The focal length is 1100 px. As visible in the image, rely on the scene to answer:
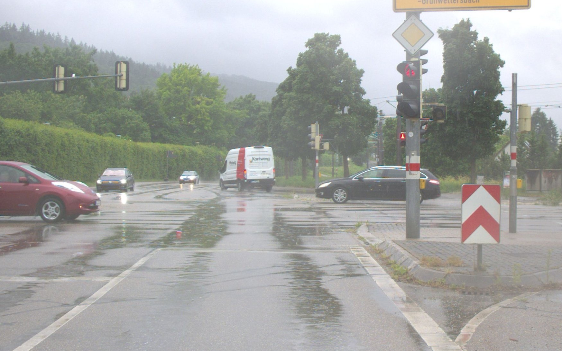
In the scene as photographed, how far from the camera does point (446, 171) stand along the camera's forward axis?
14.0 meters

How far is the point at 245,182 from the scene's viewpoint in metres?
67.3

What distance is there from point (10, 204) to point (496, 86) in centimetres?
3686

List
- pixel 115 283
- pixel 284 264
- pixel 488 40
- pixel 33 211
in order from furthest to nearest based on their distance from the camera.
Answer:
pixel 488 40
pixel 33 211
pixel 284 264
pixel 115 283

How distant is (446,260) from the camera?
1457 cm

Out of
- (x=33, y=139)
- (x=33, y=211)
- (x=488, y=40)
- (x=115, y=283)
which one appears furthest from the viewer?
(x=33, y=139)

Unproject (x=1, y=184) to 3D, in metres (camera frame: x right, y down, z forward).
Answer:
(-6.89, 0.22, 27.23)

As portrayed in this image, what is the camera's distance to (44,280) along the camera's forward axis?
45.7ft

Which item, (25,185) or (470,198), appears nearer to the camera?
(470,198)

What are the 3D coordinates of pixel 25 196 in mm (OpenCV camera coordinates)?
(-6308, 521, 27264)

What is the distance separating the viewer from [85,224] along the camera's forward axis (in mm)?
25508

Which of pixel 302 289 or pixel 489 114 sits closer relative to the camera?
pixel 302 289

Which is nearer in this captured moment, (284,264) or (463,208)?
(463,208)

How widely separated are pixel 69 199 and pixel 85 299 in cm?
1554

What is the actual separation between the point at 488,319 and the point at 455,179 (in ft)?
11.7

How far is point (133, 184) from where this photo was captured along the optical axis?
66223 mm

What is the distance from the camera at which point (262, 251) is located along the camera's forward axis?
17842mm

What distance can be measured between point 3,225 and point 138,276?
37.4 ft

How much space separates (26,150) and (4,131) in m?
2.61

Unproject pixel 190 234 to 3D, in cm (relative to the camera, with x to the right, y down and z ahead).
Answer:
(-186, 121, 2278)

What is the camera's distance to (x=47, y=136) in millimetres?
67858

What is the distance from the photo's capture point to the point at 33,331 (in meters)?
9.71

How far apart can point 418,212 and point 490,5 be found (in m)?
8.01
